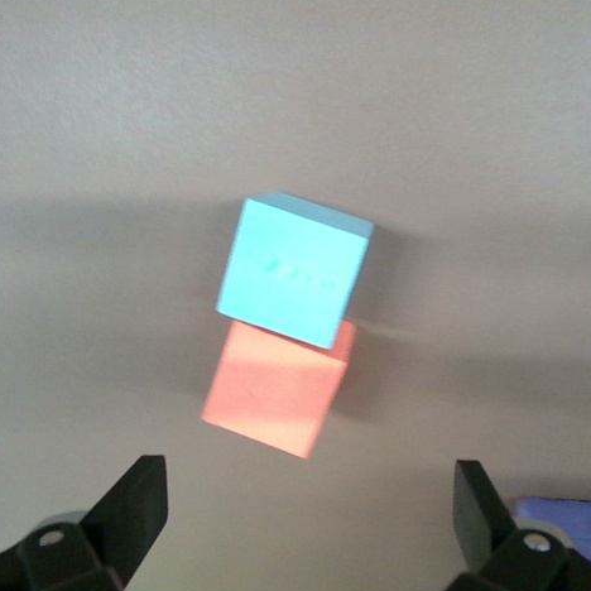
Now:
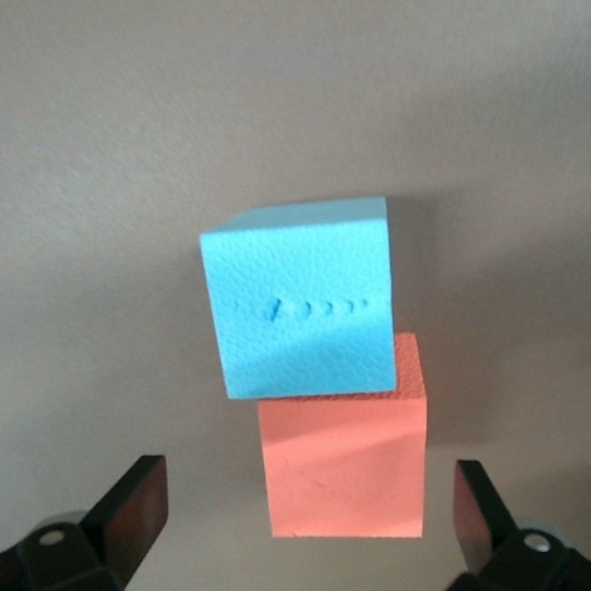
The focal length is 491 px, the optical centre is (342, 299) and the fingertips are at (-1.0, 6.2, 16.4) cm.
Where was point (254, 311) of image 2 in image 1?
[260, 260]
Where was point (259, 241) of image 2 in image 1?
[283, 218]
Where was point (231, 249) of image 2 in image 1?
[263, 216]
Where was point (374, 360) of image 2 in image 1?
[323, 325]
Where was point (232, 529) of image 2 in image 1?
[161, 418]
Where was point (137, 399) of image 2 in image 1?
[134, 291]
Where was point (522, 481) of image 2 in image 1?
[387, 463]
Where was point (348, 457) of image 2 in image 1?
[278, 382]
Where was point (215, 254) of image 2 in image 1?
[251, 214]
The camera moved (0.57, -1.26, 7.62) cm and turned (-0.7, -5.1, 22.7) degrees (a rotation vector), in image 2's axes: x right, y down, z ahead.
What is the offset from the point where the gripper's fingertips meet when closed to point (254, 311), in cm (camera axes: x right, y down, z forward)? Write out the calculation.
Match in image 1: (260, 260)
Lens distortion: small
Without the rotation = (260, 260) rotated by (0.7, 5.1, -22.7) degrees = (294, 280)
Parallax in x = 294 − 254 = 40 px
Pixels from centre = 294 − 342 = -48 px
Depth = (focal length × move right − pixels from centre × move ahead) ÷ parallax = (491 × 0.57 − (-48) × 7.62) ÷ 40 = (279.87 − (-365.76)) ÷ 40 = 645.63 ÷ 40 = 16.1 cm
Right of the camera = (x − centre x) × depth ÷ focal length = (254 − 342) × 16.1 ÷ 491 = -2.9 cm
Down from the camera = (y − centre y) × depth ÷ focal length = (311 − 299) × 16.1 ÷ 491 = 0.4 cm
From the fingertips = (right, down, depth) − fingertips = (-2.9, 0.4, 16.1) − (-1.0, 6.2, 16.4) = (-1.9, -5.8, -0.3) cm
Between the fingers? no
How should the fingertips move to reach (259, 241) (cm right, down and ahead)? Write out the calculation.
Match in image 1: (283, 218)
Lens distortion: small
Without the rotation = (283, 218) rotated by (0.7, 5.1, -22.7) degrees = (298, 233)
Parallax in x = 298 − 259 = 39 px
Pixels from centre = 298 − 342 = -44 px
Depth = (focal length × move right − pixels from centre × move ahead) ÷ parallax = (491 × 0.57 − (-44) × 7.62) ÷ 39 = (279.87 − (-335.28)) ÷ 39 = 615.15 ÷ 39 = 15.8 cm
Right of the camera = (x − centre x) × depth ÷ focal length = (259 − 342) × 15.8 ÷ 491 = -2.7 cm
Down from the camera = (y − centre y) × depth ÷ focal length = (241 − 299) × 15.8 ÷ 491 = -1.9 cm
From the fingertips = (right, down, depth) − fingertips = (-2.7, -1.9, 15.8) − (-1.0, 6.2, 16.4) = (-1.7, -8.1, -0.6) cm
Between the fingers? no
